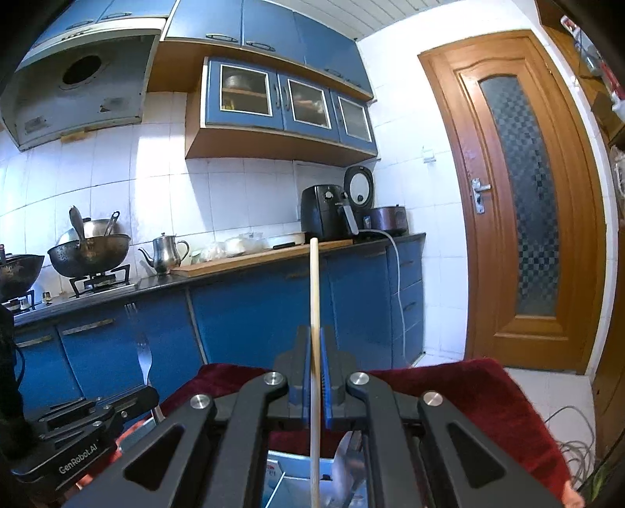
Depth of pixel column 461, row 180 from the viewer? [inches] 40.1 in
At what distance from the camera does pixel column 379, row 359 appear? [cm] 105.7 cm
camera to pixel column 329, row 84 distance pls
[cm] 106.7 cm
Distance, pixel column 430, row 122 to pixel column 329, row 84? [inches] 24.2 in
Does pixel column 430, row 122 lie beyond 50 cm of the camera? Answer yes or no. Yes
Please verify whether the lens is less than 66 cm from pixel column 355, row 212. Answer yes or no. No
